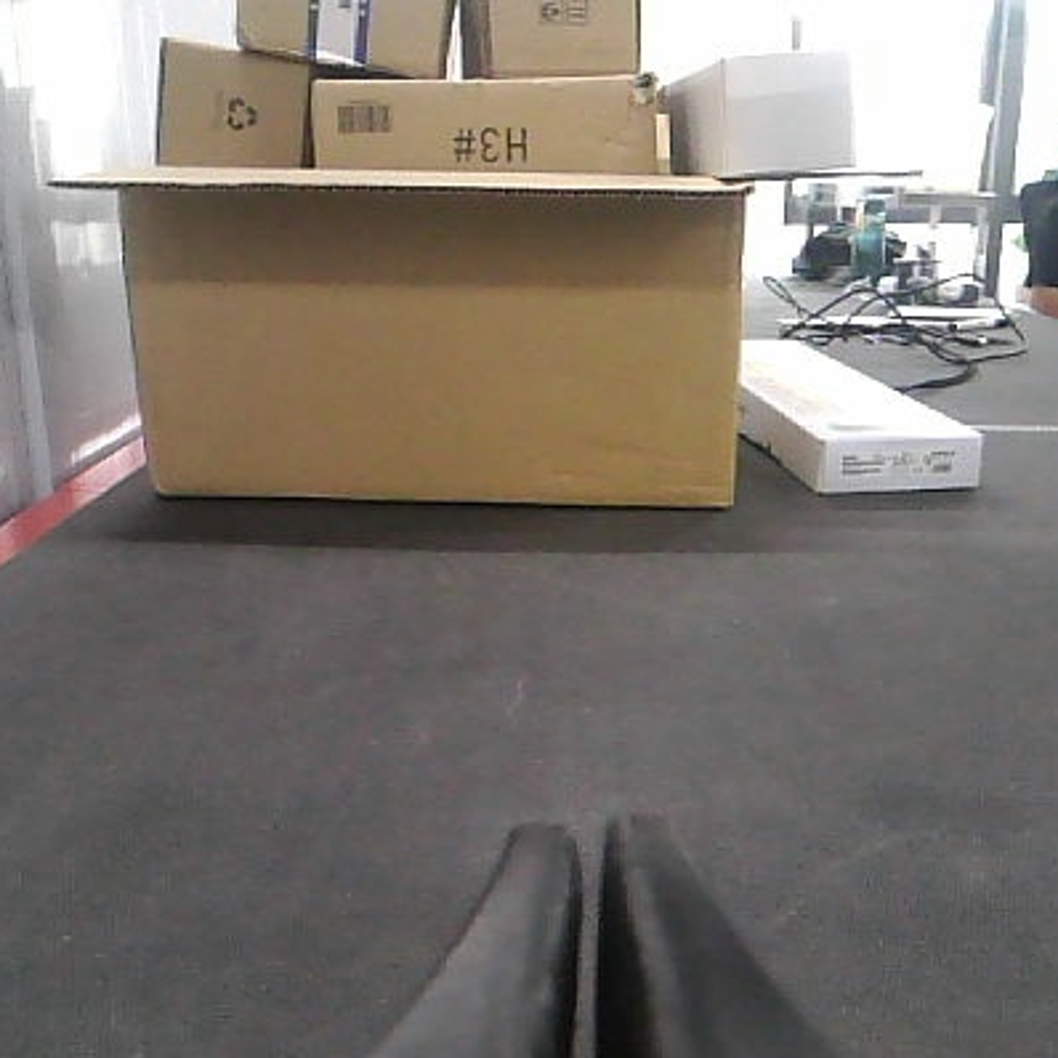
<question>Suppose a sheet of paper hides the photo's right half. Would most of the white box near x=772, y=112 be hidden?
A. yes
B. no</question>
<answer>A</answer>
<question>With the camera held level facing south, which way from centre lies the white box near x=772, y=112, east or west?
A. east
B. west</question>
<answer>B</answer>
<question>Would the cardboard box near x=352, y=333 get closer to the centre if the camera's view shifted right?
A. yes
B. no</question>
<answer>B</answer>
